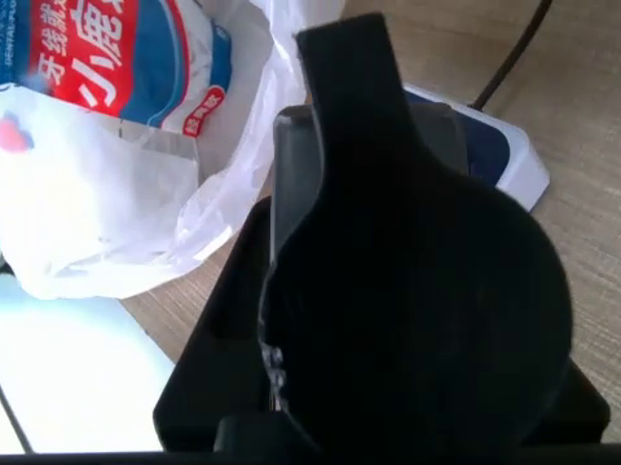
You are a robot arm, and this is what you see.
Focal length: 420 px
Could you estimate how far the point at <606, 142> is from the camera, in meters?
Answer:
Around 0.175 m
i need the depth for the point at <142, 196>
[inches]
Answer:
Around 12.3 in
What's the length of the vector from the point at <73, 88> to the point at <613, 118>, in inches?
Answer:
Around 10.7 in
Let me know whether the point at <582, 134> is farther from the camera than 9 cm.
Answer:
Yep
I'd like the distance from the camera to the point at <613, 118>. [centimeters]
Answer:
Around 17.5 cm
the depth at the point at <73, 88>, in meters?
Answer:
Around 0.240 m
